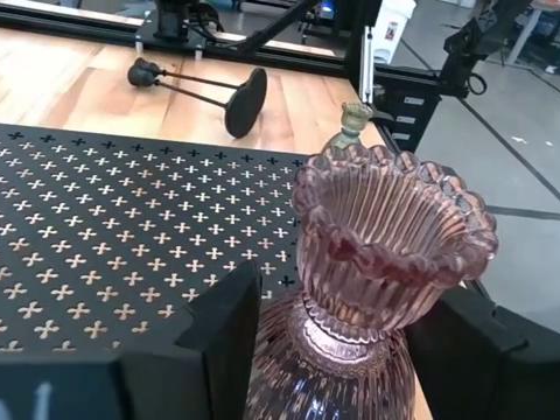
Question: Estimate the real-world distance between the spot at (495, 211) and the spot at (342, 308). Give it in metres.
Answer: 2.355

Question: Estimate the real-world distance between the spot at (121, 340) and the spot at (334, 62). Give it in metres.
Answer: 0.775

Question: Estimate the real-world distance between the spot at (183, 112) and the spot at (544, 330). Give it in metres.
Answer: 0.558

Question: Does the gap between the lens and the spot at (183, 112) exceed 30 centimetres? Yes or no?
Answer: yes

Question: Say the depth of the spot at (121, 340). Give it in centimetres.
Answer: 14.9

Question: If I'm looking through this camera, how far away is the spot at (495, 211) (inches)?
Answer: 82.4

